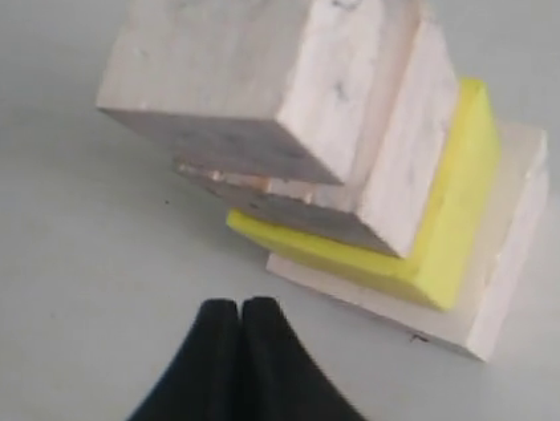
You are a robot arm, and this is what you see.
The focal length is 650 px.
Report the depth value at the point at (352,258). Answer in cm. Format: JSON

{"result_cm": 18.7}

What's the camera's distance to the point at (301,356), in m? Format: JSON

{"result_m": 0.096}

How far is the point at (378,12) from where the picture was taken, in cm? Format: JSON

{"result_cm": 14.0}

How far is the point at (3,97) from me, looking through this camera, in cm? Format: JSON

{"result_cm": 46.9}

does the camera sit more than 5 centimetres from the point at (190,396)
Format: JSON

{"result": true}

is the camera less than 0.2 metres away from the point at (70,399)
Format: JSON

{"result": false}

